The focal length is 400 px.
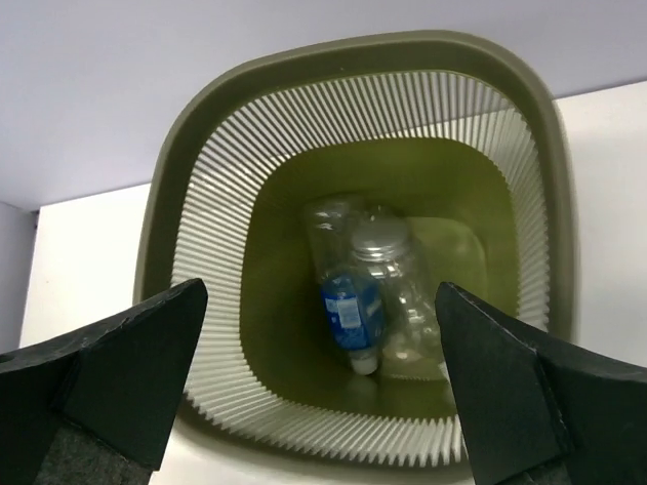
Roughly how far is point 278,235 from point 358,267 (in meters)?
0.100

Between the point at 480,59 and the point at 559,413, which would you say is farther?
the point at 480,59

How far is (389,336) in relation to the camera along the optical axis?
1.524 ft

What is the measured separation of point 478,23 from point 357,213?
21.9 cm

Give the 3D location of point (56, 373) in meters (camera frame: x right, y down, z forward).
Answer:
(-0.049, 0.024, 0.074)

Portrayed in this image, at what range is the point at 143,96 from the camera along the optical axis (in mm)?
468

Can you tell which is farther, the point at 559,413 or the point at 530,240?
the point at 530,240

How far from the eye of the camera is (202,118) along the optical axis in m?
0.288

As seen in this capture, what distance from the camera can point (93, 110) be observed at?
1.611ft

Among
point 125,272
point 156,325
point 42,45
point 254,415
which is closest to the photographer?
point 156,325

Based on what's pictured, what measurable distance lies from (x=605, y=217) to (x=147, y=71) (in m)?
0.530

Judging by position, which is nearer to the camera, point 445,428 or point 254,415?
point 445,428

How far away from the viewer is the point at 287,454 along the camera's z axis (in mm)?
214

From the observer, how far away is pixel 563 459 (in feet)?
0.218

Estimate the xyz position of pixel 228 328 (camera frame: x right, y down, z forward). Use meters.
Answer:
(-0.077, 0.070, 0.330)

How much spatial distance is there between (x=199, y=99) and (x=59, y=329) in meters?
0.594

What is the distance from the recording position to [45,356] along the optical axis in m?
0.080

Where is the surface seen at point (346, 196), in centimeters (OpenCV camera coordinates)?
(2.4, -4.9, 42.5)

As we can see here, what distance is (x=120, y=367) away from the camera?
95 millimetres

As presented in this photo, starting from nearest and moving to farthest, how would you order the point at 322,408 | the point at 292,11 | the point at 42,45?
the point at 322,408
the point at 292,11
the point at 42,45

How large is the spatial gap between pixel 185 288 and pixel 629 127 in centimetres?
54.1

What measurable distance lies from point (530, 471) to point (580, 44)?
471 millimetres

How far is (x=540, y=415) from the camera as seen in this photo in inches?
2.82
